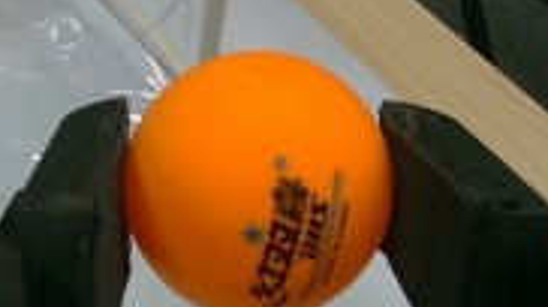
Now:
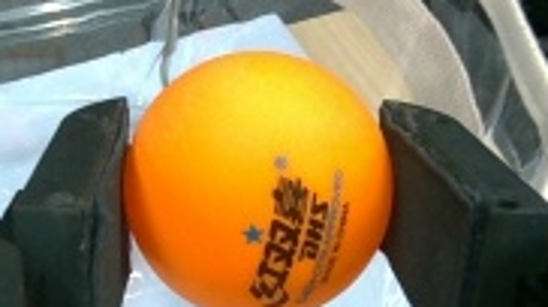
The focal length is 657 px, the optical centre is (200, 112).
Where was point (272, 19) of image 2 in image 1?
out of view
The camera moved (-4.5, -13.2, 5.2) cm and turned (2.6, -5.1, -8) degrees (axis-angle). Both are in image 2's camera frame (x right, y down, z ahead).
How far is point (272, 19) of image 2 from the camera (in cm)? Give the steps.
Same point in image 1: out of view, so can't triangulate
Depth by eye ≈ 47.6 cm
